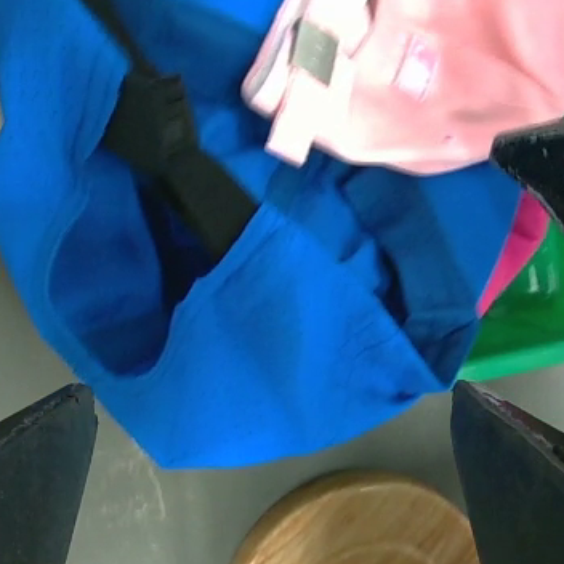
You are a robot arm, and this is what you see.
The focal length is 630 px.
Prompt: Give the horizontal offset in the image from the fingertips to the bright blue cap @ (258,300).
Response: Left 0.4 centimetres.

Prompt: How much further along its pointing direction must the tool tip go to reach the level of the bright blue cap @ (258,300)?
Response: 4.5 centimetres.

